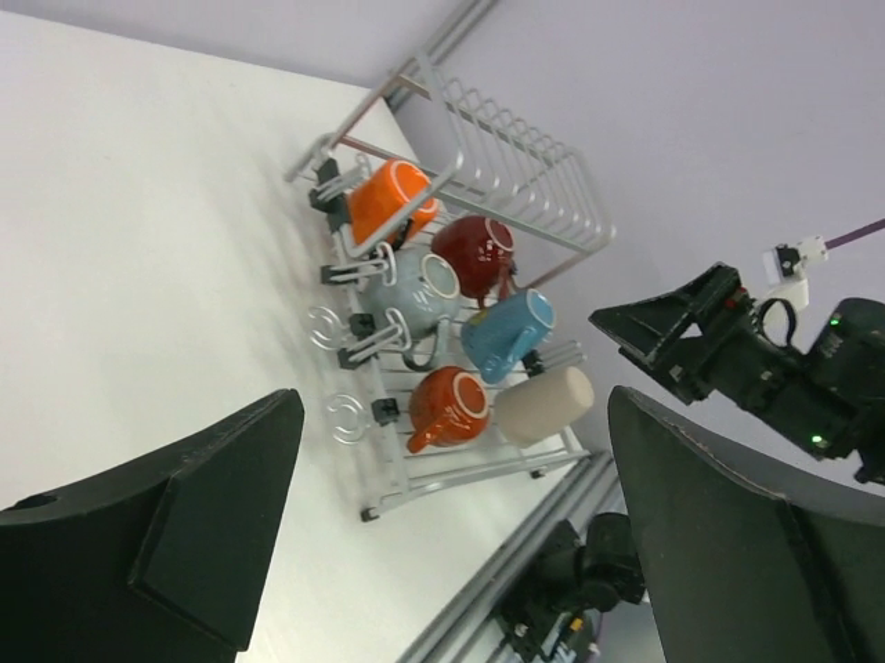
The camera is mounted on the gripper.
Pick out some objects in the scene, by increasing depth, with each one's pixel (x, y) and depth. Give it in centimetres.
- orange mug: [450, 406], 53.6 cm
- gray mug: [426, 289], 54.2 cm
- orange mug: [397, 181], 59.7 cm
- cream mug: [527, 413], 63.8 cm
- blue mug: [497, 337], 65.6 cm
- white wire dish rack: [483, 459], 68.3 cm
- dark red mug: [480, 250], 70.3 cm

